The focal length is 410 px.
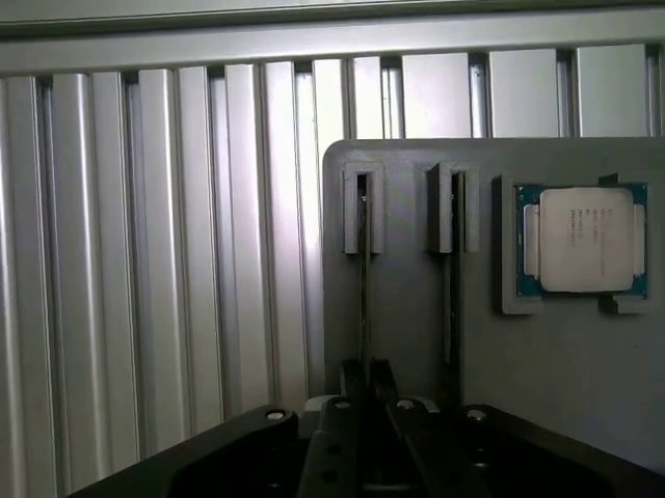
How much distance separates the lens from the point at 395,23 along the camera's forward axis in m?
0.182

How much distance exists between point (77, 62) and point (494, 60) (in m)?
0.188

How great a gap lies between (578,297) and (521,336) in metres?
0.030

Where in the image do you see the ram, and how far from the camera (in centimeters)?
(363, 272), 16.4 centimeters

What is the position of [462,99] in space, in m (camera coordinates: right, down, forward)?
(0.058, -0.069, 0.181)

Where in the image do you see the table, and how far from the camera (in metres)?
(157, 270), 0.186 metres

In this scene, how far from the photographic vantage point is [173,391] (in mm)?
186

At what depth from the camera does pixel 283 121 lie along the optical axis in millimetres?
184

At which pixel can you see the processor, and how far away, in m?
(582, 239), 0.159 m

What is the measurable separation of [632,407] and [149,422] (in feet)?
0.702

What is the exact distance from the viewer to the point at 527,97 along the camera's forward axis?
0.180m

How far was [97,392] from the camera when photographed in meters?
0.187

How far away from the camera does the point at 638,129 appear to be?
178mm

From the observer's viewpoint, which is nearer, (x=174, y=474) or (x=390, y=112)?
(x=174, y=474)

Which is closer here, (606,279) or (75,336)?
(606,279)

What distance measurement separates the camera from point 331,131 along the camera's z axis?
183 mm

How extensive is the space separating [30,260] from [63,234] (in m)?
0.020

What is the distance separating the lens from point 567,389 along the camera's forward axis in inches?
6.85

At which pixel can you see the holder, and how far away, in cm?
(407,312), 17.4 cm

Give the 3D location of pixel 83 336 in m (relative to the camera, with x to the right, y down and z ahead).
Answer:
(-0.114, 0.038, 0.187)

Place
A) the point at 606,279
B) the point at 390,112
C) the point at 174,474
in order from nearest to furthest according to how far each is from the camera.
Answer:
the point at 174,474, the point at 606,279, the point at 390,112
